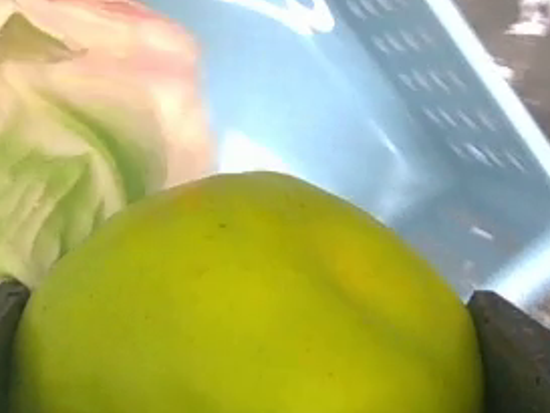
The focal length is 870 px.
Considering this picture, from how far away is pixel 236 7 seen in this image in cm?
30.3

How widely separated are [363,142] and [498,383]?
0.197m

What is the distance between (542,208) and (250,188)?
0.148 meters

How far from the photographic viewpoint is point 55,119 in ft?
0.602

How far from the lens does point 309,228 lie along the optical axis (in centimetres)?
12.1

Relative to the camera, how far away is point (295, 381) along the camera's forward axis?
0.345 ft

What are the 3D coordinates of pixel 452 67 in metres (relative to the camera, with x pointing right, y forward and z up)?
(0.050, 0.245, 0.039)

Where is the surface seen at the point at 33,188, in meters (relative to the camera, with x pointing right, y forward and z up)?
(-0.050, 0.180, 0.004)

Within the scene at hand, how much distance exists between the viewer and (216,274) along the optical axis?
0.112m

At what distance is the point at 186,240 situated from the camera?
0.117m

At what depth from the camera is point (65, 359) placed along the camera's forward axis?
114 mm

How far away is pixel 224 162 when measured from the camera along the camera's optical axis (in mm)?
311

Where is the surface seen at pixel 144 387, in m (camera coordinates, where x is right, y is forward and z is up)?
(-0.016, 0.107, -0.022)

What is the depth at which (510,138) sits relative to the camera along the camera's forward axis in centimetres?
24.5
